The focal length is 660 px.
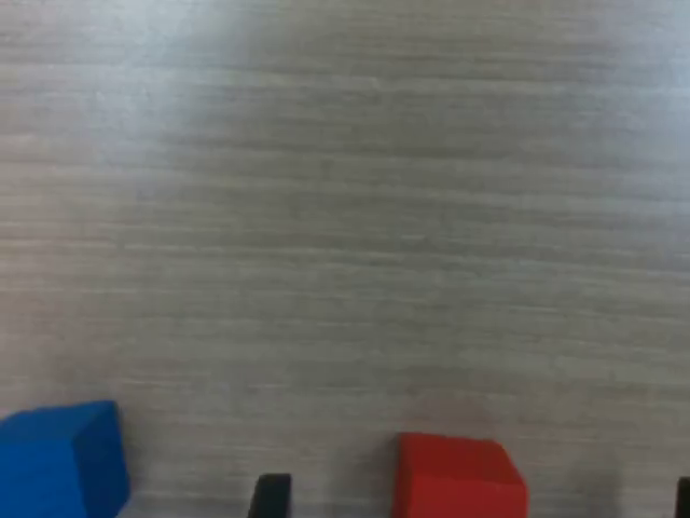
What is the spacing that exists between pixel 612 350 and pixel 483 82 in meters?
0.072

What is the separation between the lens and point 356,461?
166 mm

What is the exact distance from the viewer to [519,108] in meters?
0.159

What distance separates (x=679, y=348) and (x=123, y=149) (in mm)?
144

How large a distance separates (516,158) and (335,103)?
0.046m

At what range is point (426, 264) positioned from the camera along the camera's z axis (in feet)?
0.531

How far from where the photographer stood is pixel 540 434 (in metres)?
0.165

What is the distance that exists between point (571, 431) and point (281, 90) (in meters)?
0.110

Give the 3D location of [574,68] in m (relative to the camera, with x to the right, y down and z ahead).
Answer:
(0.055, -0.046, 0.158)

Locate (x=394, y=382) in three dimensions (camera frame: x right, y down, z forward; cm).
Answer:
(1.2, 3.0, 16.4)

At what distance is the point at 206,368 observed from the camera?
6.46 inches

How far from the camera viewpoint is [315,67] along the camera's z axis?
0.158 meters

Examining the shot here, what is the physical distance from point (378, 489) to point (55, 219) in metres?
0.104

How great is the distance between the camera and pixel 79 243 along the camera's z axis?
0.162 m

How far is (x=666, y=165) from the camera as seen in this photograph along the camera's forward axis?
0.523ft

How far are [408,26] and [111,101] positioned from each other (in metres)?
0.073

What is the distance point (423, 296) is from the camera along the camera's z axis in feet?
0.533

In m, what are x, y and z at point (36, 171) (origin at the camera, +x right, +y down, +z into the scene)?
(-0.074, -0.022, 0.160)
